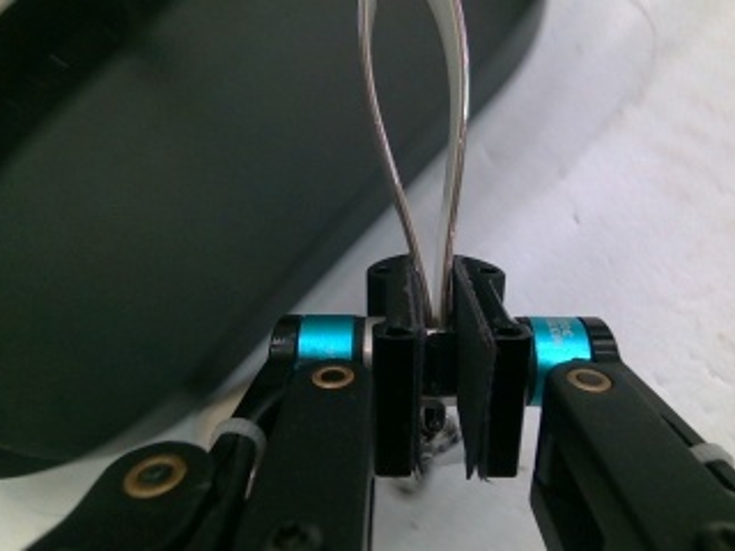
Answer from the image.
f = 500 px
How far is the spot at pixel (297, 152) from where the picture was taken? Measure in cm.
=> ~18.7 cm
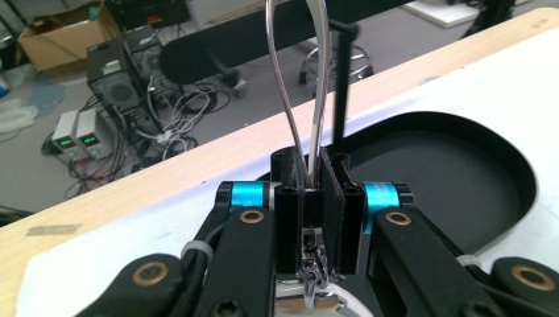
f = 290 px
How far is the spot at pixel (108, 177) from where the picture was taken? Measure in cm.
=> ~135.9 cm
